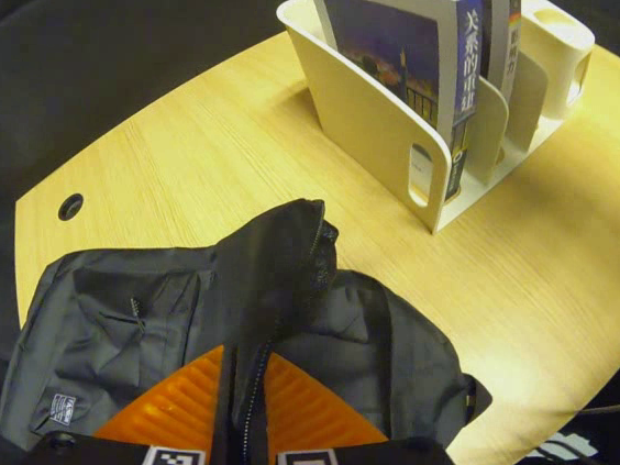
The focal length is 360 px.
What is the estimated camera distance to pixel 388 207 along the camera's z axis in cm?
39.2

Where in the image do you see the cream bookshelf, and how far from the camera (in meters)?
[383,134], 0.324 meters

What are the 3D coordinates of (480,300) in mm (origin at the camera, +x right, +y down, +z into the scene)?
(174, 77, 318)

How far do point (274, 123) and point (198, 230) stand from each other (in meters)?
0.218

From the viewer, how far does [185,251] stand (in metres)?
0.365

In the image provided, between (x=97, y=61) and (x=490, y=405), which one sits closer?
(x=490, y=405)

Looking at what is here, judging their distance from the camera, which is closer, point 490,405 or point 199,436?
point 199,436

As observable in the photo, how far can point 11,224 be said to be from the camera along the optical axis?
590 mm

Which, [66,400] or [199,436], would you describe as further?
[66,400]

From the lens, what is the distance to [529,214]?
1.157ft

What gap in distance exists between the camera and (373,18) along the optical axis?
0.811 feet

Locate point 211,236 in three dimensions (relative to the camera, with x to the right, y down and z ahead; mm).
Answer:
(-119, 7, 415)

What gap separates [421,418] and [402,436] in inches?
0.88

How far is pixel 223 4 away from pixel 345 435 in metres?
0.678

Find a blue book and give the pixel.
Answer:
[395, 41]

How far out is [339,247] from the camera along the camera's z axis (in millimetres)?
377

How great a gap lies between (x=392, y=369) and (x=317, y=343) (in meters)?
0.077

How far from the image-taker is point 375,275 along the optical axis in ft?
1.161

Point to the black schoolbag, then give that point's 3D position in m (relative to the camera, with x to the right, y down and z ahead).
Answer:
[130, 332], at (-0.172, 0.116, 0.300)

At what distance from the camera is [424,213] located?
358 mm

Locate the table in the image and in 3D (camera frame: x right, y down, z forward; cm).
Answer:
(218, 145), at (-13.6, -15.0, 50.2)
